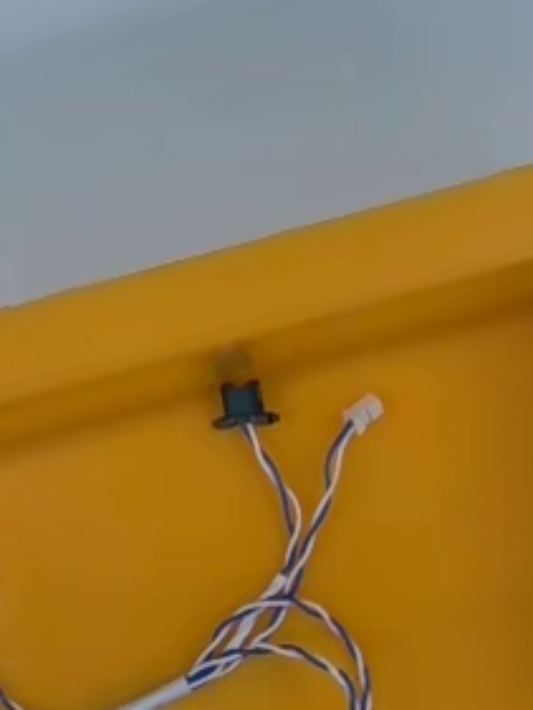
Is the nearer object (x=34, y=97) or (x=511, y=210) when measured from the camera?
(x=511, y=210)

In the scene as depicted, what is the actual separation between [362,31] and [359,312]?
97 millimetres

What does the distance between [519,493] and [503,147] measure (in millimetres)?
81

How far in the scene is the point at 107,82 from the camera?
9.50 inches

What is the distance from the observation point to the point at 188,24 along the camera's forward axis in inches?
9.55

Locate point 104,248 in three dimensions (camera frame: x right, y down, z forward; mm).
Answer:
(-38, -24, 239)

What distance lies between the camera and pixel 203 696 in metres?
0.23

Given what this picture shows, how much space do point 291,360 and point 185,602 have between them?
62mm

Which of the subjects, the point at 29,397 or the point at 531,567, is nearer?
the point at 29,397

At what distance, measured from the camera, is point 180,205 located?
0.785ft

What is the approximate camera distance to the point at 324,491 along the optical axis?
231 millimetres

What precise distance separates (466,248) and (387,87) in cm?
8.6

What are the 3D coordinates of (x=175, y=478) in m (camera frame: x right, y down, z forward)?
(-0.021, 0.029, 0.231)

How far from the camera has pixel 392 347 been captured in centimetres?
23.2

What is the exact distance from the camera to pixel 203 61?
24.2 centimetres

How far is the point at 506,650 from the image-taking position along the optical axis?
0.752 ft

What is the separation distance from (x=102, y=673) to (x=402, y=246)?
0.13 metres

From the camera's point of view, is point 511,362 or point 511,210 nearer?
point 511,210

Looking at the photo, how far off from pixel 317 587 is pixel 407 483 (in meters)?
0.03

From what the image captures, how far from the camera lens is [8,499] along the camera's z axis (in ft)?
0.76

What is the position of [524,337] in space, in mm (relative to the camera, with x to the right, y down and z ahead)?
(60, -4, 234)
